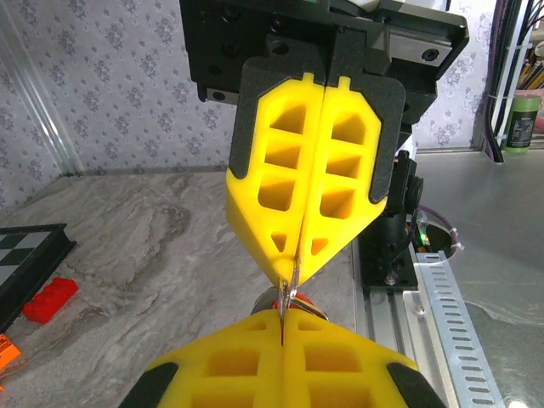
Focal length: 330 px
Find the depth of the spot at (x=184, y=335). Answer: 40.6 cm
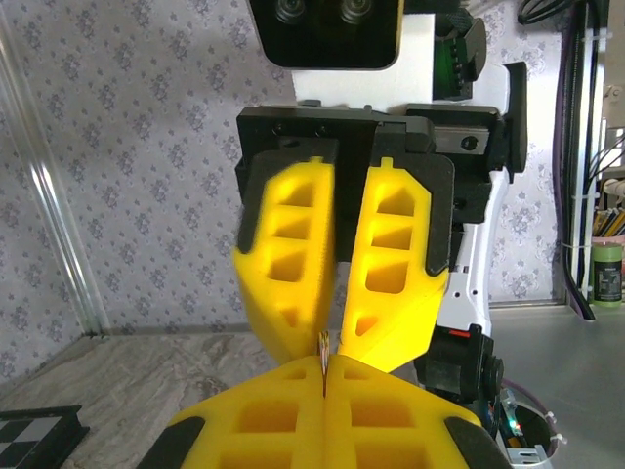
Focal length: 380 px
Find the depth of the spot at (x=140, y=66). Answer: 71.7 cm
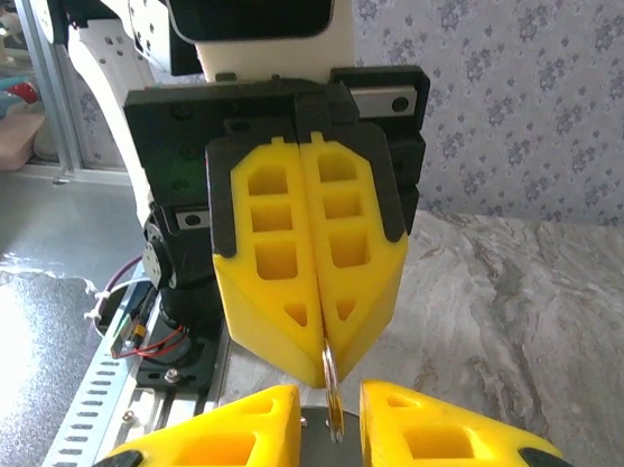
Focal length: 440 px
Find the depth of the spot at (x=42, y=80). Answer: 63.0 cm
